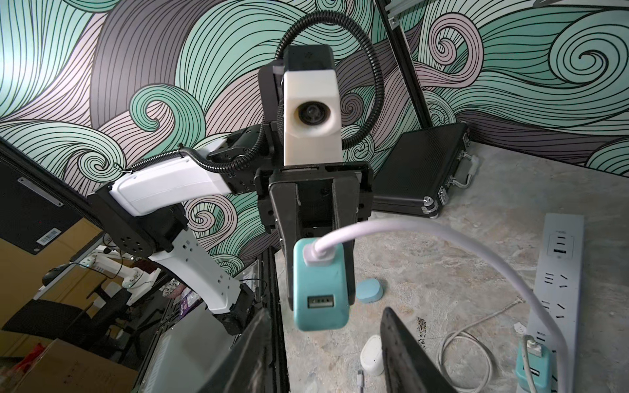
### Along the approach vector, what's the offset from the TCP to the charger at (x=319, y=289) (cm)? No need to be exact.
That'd be 1cm.

